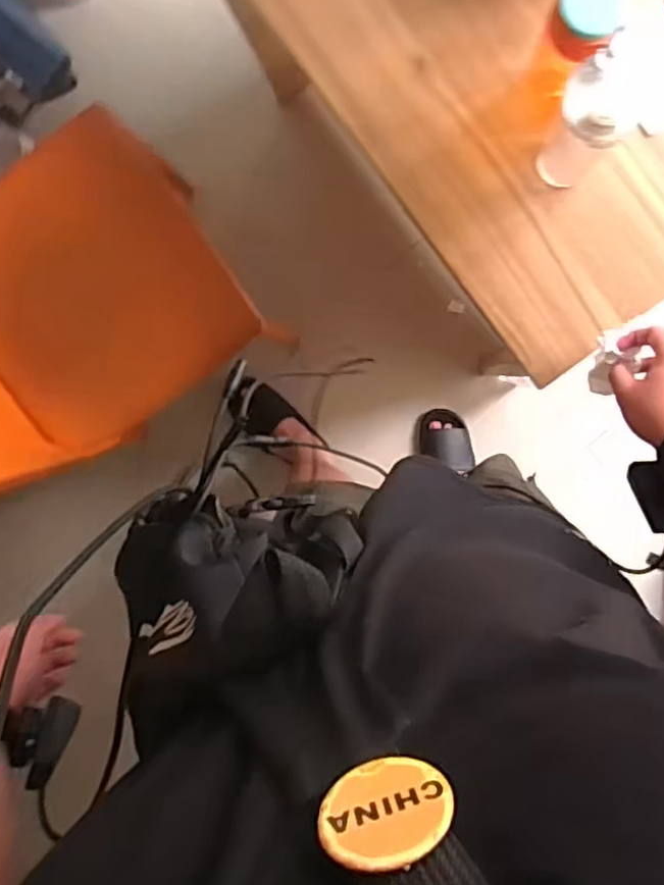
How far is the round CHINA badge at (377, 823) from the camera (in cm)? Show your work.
Edge pixels: (317, 815), (454, 815)
Real size: about 4.4 cm
Size in pixels = 454 - 317 = 137 px
Focal length: about 670 px
Distance = focal length * real size / size in pixels = 670 * 4.4 / 137 = 21.5 cm
